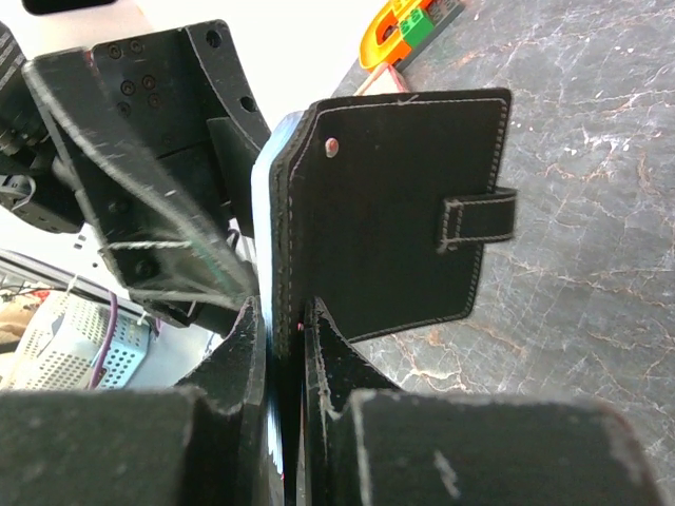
<question>In this picture, how far from the camera is the point at <469, 446>?</question>
<answer>3.3 cm.</answer>
<question>How far away from the viewer does the point at <1, 220> sit?</question>
<answer>41.8 cm.</answer>
<question>The point at <239, 222> vs the point at <523, 365>, which is nearer the lens?</question>
<answer>The point at <239, 222>.</answer>
